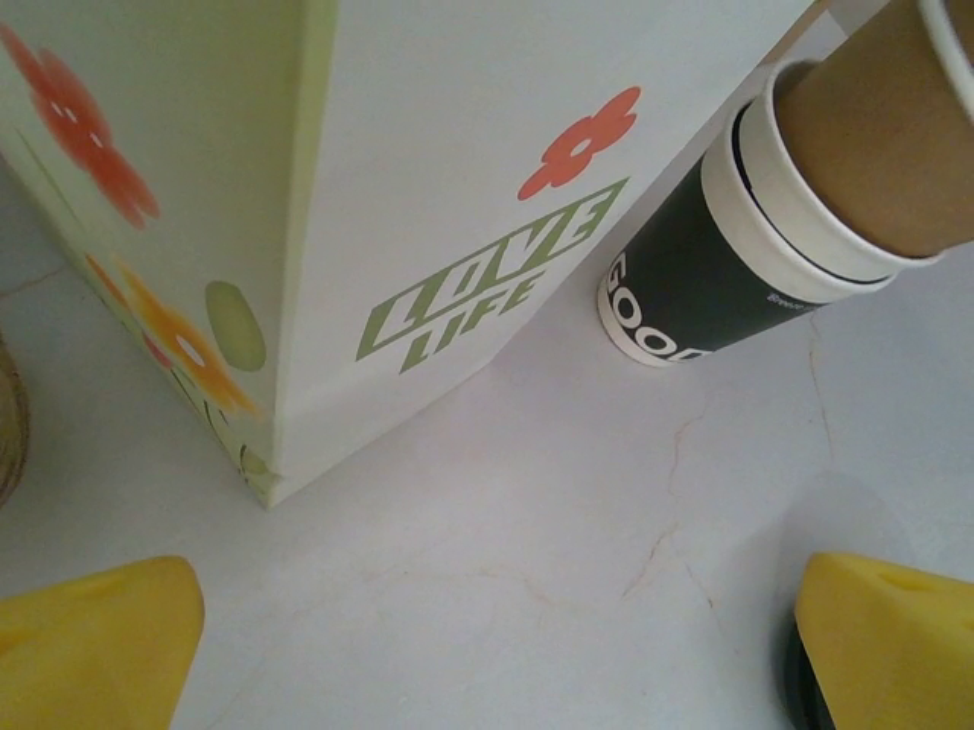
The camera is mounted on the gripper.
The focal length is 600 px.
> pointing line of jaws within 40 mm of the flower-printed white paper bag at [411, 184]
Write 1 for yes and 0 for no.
0
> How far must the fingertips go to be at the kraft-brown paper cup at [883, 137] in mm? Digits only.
163
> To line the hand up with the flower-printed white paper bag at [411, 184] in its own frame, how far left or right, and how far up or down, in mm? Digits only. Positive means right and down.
[-11, -60]
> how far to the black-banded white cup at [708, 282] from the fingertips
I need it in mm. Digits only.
173
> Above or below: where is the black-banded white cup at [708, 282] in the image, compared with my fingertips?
above
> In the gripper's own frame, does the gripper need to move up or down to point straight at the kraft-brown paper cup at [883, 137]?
up
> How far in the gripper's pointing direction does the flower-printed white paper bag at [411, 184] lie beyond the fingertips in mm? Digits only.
7
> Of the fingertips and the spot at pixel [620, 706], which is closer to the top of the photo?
the fingertips
